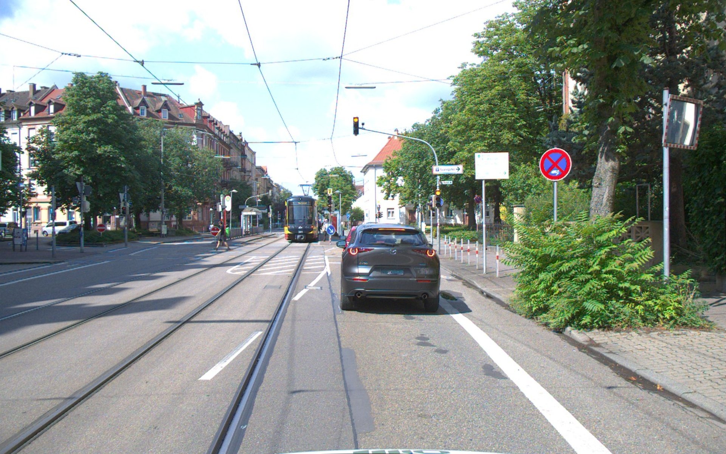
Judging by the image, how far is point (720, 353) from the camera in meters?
7.26

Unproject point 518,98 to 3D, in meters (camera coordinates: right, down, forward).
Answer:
(8.82, -6.99, 35.87)

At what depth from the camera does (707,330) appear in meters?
8.50

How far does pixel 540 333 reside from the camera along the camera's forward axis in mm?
9071

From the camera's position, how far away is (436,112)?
49.4 m

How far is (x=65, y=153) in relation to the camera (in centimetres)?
4778

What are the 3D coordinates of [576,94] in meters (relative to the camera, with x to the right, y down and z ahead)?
(5.93, -3.50, 17.46)

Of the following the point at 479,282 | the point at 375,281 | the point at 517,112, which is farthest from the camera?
the point at 517,112

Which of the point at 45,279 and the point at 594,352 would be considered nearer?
the point at 594,352

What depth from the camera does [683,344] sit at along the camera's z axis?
25.9 feet

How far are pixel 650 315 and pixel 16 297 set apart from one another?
1296 cm

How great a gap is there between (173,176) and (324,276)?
156 ft

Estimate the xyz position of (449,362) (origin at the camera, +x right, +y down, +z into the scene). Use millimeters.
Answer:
(917, 1522, 6998)

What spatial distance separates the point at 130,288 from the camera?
1464 centimetres

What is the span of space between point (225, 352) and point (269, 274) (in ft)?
36.1

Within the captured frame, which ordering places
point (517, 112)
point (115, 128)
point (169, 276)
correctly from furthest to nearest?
point (115, 128) → point (517, 112) → point (169, 276)

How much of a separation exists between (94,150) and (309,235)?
60.0 feet

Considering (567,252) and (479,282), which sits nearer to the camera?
(567,252)

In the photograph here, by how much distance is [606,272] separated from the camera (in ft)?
30.6

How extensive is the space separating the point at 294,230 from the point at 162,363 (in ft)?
131

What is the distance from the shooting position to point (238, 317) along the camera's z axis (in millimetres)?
9921

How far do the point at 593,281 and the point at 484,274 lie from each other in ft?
28.2
